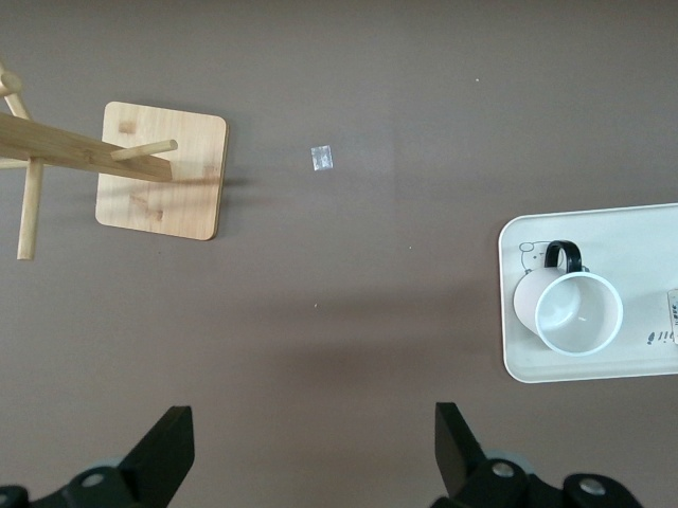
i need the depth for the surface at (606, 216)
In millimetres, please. It's about 518 millimetres away.
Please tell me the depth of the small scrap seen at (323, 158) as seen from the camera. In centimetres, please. I'd estimate 52.9 centimetres.
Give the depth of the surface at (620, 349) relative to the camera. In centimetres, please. Roughly 53.3 centimetres from the viewpoint.
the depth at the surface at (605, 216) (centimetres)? That's 51.8 centimetres.
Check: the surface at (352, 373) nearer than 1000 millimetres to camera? Yes.
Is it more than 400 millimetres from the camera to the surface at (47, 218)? Yes.
